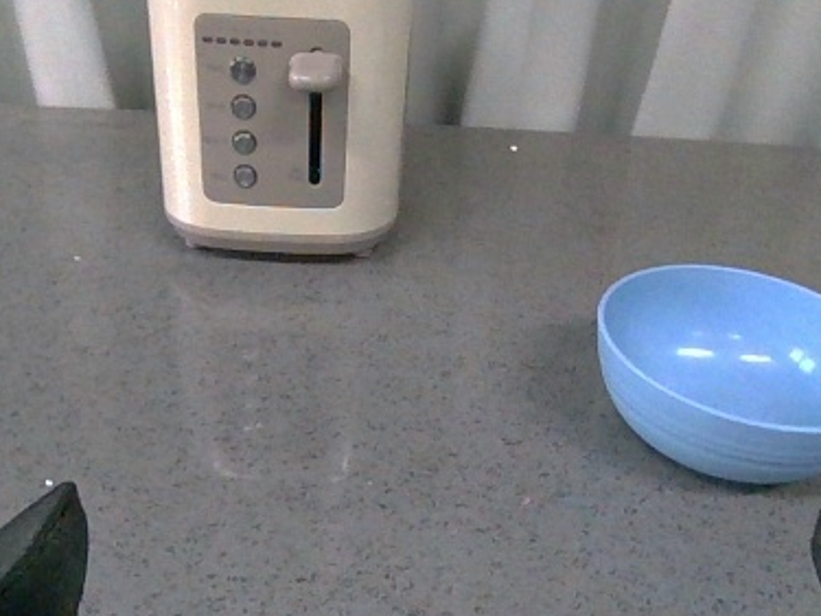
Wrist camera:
Prompt: How much space is there between your fingertips and the blue bowl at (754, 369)? (in mm)
Response: 389 mm

